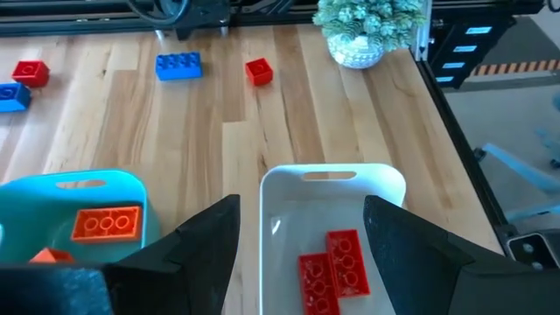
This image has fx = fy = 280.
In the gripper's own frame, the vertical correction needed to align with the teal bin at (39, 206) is 8.3 centimetres down.
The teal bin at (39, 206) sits 30.4 centimetres from the gripper's fingertips.
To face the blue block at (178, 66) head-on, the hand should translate 16.2 centimetres to the left and 4.4 centimetres up.
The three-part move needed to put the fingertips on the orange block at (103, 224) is 19.7 centimetres to the left, 10.8 centimetres down and 15.5 centimetres forward.
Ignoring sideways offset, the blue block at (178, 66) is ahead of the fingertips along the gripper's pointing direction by 33.3 centimetres.
